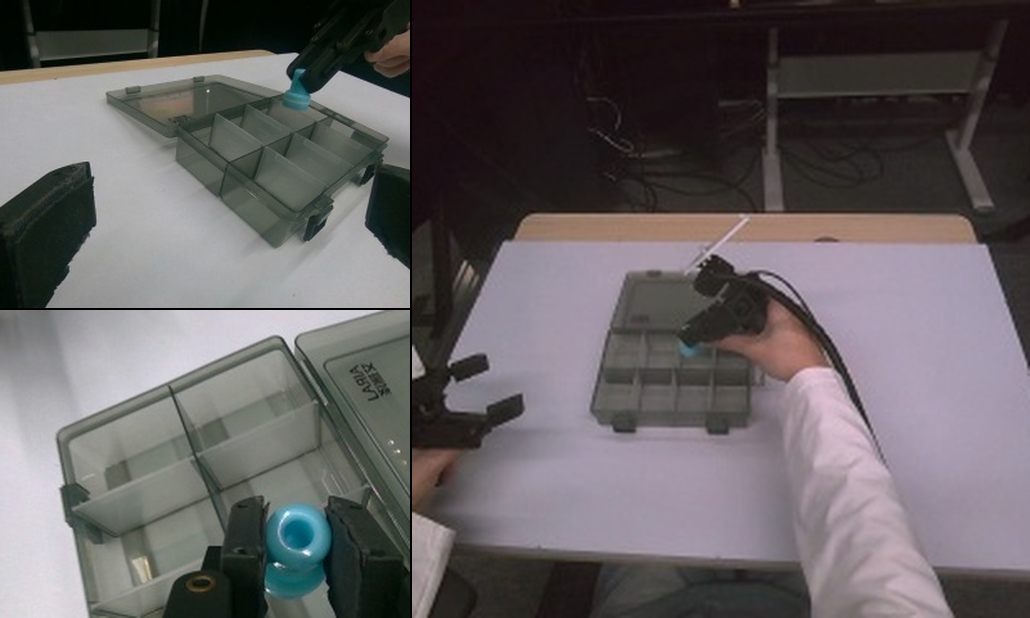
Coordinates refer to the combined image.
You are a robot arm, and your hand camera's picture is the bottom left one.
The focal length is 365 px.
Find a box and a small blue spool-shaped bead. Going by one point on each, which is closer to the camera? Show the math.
Box: at (181, 481), depth ≈ 18.4 cm
Small blue spool-shaped bead: at (295, 550), depth ≈ 9.4 cm
Depths: 9.4 < 18.4
Closer: small blue spool-shaped bead
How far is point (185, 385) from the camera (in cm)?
19.4
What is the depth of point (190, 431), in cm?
19.2
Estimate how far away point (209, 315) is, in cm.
26.7
